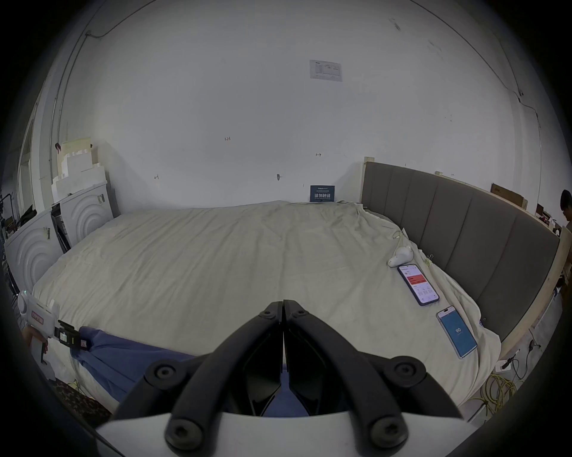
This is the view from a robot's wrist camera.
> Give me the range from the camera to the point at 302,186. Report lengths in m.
1.149 m or so.
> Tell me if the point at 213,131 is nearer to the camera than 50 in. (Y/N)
Y
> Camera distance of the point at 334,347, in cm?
Approximately 5.6 cm.
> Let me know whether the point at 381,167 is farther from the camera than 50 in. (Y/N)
N
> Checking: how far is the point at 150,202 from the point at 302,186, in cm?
The distance is about 127.4 cm.
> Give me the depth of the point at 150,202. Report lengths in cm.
That's 112.8 cm.
